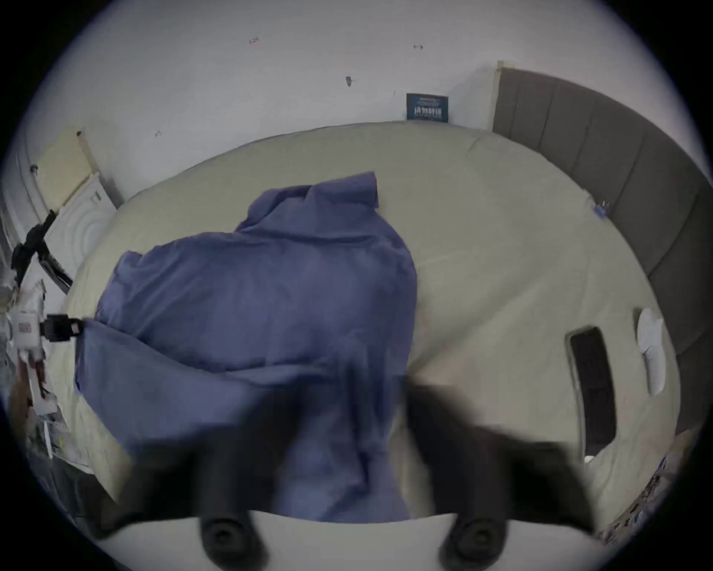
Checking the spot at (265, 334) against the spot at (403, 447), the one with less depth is the spot at (403, 447).
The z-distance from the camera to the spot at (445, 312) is 177 mm.
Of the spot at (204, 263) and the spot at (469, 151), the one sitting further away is the spot at (469, 151).
